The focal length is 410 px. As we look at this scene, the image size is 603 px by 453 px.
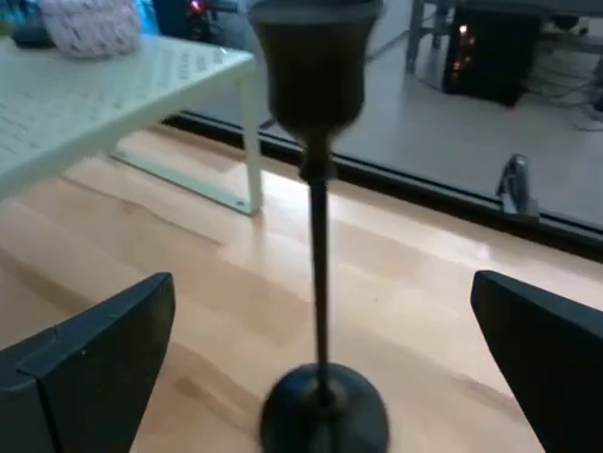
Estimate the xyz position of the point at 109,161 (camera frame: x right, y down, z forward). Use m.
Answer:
(-0.214, -0.072, 0.452)

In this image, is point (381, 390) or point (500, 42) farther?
point (500, 42)

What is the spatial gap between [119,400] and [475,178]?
77.41 inches

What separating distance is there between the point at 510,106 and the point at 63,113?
2635 millimetres

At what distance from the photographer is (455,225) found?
345 mm

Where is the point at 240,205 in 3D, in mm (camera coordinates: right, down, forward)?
(-56, -19, 373)

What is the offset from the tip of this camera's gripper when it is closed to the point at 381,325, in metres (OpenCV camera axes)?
(0.044, 0.047, 0.161)

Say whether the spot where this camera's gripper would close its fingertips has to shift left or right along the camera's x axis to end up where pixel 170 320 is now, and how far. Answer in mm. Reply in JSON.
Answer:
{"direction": "left", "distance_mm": 42}

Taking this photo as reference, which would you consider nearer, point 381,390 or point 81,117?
point 81,117

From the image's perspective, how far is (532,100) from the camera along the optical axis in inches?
95.60

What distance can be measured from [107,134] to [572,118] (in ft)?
8.536

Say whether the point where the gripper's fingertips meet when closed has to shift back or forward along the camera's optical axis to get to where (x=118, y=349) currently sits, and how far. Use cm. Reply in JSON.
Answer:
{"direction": "back", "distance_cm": 3.2}

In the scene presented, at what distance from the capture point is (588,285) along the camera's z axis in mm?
291

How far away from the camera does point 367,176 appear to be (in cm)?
38.9

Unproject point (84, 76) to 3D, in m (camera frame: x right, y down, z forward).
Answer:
(-0.139, -0.096, 0.259)

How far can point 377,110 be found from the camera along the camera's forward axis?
243.7cm

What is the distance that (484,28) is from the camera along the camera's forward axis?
2.385 metres

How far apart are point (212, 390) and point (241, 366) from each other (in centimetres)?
2.2

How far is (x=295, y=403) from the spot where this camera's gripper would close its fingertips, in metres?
0.137

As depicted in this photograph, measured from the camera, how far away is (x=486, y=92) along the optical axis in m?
2.530

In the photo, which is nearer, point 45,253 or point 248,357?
point 248,357

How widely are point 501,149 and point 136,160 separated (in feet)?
6.534

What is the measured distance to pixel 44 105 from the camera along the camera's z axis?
0.227 meters

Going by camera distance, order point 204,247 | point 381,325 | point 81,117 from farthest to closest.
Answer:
point 204,247
point 381,325
point 81,117

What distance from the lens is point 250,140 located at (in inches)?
12.49

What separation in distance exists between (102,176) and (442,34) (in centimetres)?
294.5

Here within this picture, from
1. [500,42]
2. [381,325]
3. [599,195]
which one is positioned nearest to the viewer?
[381,325]
